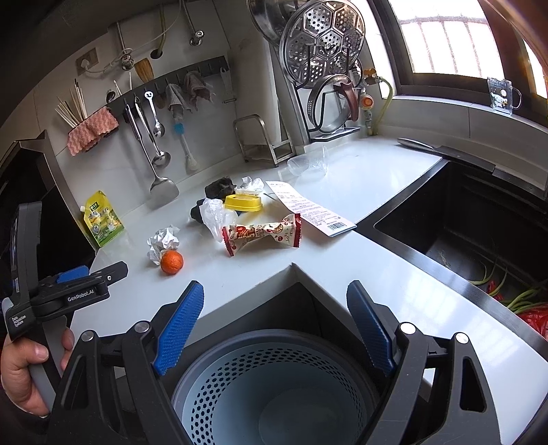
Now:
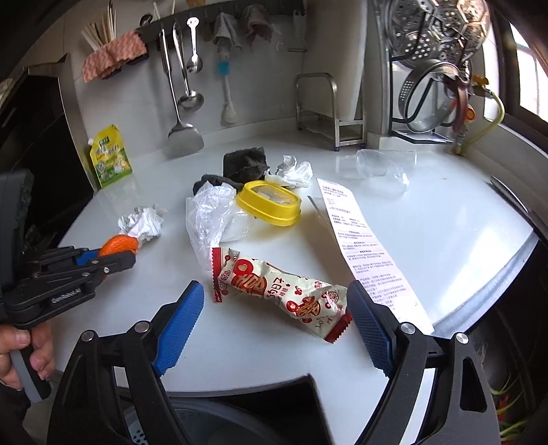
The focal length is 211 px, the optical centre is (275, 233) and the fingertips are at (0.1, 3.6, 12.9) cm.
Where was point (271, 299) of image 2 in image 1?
[259, 232]
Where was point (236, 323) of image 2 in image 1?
[245, 260]
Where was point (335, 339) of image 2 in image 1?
[298, 243]
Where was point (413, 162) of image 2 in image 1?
[323, 152]
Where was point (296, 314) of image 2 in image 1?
[273, 232]
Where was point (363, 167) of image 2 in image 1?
[294, 169]
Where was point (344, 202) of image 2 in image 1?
[284, 188]
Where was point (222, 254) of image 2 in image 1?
[227, 230]
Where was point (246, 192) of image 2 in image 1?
[228, 200]
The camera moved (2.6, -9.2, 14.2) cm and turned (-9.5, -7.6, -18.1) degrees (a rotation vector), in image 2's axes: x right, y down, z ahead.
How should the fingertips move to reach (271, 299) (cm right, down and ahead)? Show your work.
Match in image 1: (259, 232)
Lens distortion: small
With the camera's turn undone = (259, 232) rotated by (9.5, 7.6, 18.1) degrees = (293, 197)
Shift in y = 197 - 299 = -102 px
Pixels from centre = 197 - 233 = -36 px
Depth = (focal length · move down - pixels from centre · move ahead) / shift = (211 · (-9.2) - (-36) · 14.2) / (-102) = (-1941.2 - (-511.2)) / (-102) = -1430 / (-102) = 14.0 cm
Right of the camera = (x - centre x) · depth / focal length = (271 - 275) · 14.0 / 211 = -0.3 cm
Down from the camera = (y - centre y) · depth / focal length = (299 - 233) · 14.0 / 211 = 4.4 cm
From the fingertips = (right, down, depth) - fingertips = (-0.3, 4.4, 14.0) - (0.1, 3.6, 12.9) = (-0.4, 0.8, 1.1) cm
Between the fingers? maybe
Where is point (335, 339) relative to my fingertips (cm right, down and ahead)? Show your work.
Match in image 1: (298, 243)
Lens distortion: too large to triangulate
Depth by eye ≈ 13.1 cm
Right of the camera ≈ 4.2 cm
Down from the camera ≈ 7.5 cm
From the fingertips = (right, down, depth) - fingertips = (4.2, 7.5, 13.1) - (0.1, 3.6, 12.9) = (4.1, 3.9, 0.2) cm
Between the fingers? no
